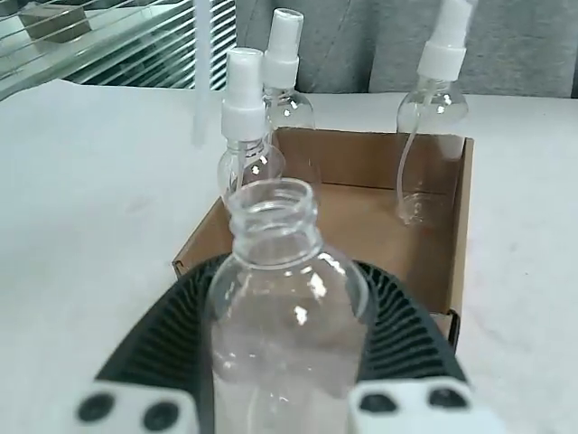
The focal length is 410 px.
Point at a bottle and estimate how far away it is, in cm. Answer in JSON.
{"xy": [287, 297], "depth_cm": 10.9}
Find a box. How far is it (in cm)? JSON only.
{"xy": [358, 221], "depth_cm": 34.1}
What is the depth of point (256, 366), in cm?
11.1
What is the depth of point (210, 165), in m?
0.46
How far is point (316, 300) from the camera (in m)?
0.11
